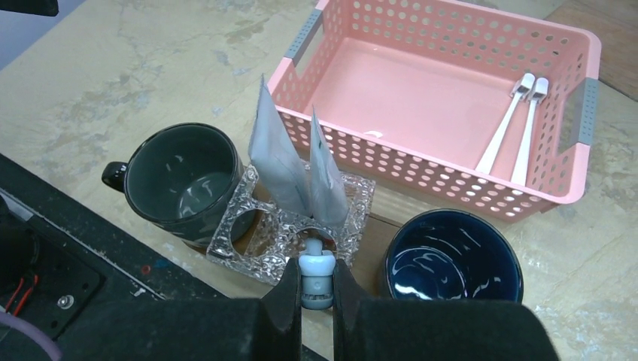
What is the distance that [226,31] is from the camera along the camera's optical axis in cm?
48.5

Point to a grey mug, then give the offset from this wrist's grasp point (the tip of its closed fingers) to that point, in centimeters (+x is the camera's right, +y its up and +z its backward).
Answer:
(184,184), offset (-13.7, 3.6, -17.8)

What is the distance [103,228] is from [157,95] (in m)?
0.19

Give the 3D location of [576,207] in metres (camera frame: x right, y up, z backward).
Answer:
(0.267, -0.025, -0.342)

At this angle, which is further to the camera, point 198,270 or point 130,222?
point 130,222

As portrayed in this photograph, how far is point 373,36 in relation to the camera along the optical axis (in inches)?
17.26

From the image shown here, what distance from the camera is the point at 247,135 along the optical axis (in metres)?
0.40

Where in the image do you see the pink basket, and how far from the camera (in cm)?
(421, 161), 29.4 cm

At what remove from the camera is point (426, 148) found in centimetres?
37.9

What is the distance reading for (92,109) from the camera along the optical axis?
0.44 metres

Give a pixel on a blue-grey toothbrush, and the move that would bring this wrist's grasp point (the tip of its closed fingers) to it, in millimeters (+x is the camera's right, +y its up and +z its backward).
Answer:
(316, 266), offset (-1, 3, 17)

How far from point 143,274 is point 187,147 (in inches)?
6.13

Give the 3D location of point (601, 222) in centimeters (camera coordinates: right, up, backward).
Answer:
(28.7, -4.0, -33.4)

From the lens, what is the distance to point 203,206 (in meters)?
0.33

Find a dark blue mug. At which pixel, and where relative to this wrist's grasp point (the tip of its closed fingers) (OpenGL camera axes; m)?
(451, 256), offset (0.110, -0.025, -0.130)

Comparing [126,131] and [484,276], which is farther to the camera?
[126,131]

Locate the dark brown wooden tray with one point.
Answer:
(373, 226)

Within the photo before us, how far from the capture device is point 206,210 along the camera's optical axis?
0.786 feet

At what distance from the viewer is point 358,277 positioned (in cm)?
30.0

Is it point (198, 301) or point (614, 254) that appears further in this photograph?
point (614, 254)

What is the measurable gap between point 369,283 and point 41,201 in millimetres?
395

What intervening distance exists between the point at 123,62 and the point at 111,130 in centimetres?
12.0
